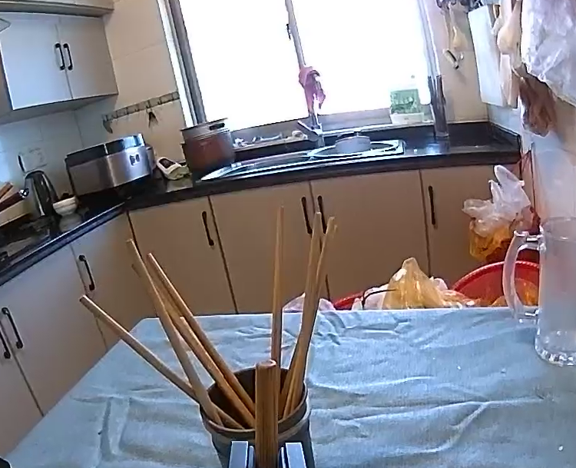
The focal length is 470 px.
Measured from the camera, the closer of the surface at [81, 195] and the surface at [271, 121] is the surface at [81, 195].
Measured from the camera, the closer of the surface at [540, 186] and the surface at [37, 24] is the surface at [540, 186].
Measured from the camera, the closer of the surface at [256, 108] and the surface at [413, 189] is the surface at [413, 189].
The scene depth at the surface at [567, 360] is 1.5 feet.
The direct distance between the surface at [413, 189] and the surface at [271, 121] works out to 3.1 feet.
The 3D distance between the surface at [81, 195] and the surface at [37, 24] comes to 2.6 feet.
Taking depth into account, the surface at [256, 108] and the surface at [567, 360] are 6.4 feet apart.
